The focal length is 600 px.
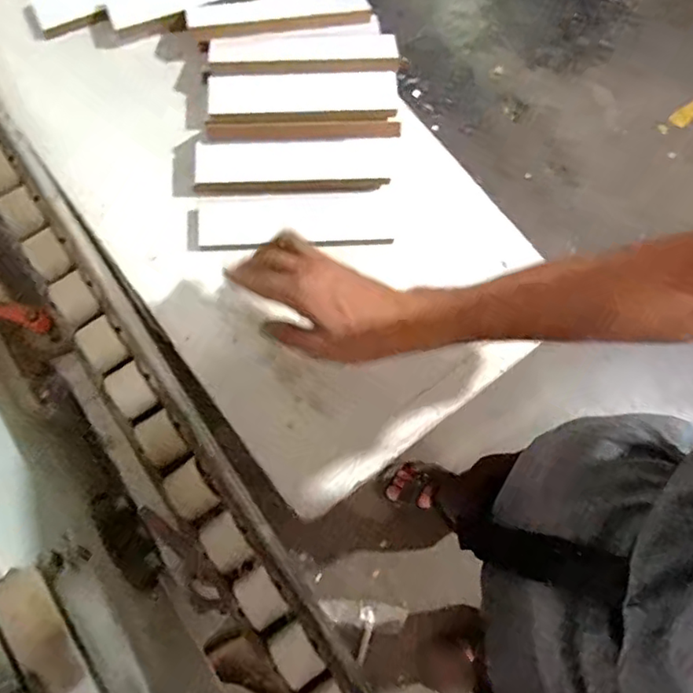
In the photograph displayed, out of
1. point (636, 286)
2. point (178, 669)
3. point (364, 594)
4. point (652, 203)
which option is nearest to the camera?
point (636, 286)

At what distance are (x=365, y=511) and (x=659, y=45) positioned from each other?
4.843 feet

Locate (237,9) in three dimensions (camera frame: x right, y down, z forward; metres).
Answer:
(-0.115, -0.357, 0.630)

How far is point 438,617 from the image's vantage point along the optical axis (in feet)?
4.039

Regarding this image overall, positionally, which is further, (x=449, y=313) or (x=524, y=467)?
(x=524, y=467)

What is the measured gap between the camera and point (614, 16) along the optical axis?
164.3cm

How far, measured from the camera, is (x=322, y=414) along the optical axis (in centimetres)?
56.5

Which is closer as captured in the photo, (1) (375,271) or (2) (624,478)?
(2) (624,478)

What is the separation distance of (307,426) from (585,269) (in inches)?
10.90

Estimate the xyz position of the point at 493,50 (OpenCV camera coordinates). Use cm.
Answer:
(39.0, -78.3, 158.7)

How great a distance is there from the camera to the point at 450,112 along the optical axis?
1572 millimetres

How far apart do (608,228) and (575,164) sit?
0.647ft

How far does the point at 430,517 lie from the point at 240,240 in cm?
88.3

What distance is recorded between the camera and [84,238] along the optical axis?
581mm

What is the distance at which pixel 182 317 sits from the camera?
22.74 inches

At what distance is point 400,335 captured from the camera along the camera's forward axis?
1.444ft

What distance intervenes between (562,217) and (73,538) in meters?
1.411

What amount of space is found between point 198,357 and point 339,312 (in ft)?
0.625

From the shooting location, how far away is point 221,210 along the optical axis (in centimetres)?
59.6

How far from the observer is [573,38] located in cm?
161.6

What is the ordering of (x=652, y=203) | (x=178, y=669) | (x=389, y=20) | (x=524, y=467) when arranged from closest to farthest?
(x=524, y=467) → (x=178, y=669) → (x=652, y=203) → (x=389, y=20)

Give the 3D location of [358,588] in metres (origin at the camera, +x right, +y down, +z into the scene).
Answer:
(0.024, 0.486, 1.221)

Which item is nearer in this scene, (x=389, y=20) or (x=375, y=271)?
(x=375, y=271)
